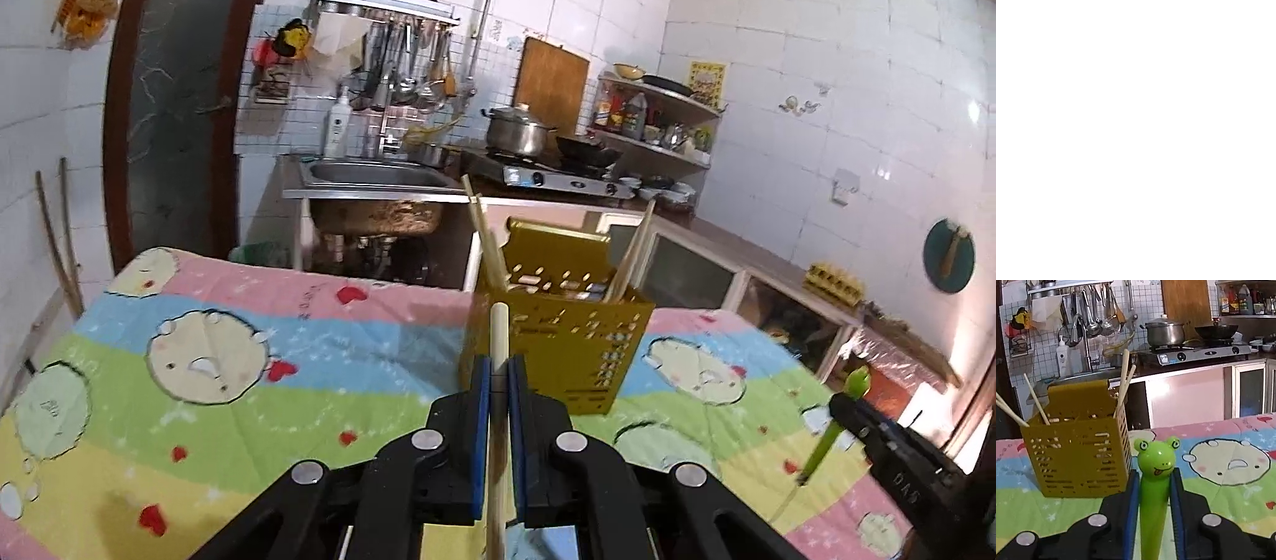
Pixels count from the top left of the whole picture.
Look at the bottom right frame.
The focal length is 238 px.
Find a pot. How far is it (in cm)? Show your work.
Pixel: (1165, 334)
Edges: (1146, 336), (1183, 329)
Span in the image = √((1183 − 1146)² + (336 − 329)²) = 38 px
Physical span ≈ 23.4 cm
Distance = focal length × physical span ÷ span in the image = 238 × 23.4 ÷ 38 = 146.6 cm
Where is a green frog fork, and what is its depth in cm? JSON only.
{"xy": [1154, 491], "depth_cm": 11.3}
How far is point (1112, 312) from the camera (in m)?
1.54
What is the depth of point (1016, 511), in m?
0.31
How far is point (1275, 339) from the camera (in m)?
1.86
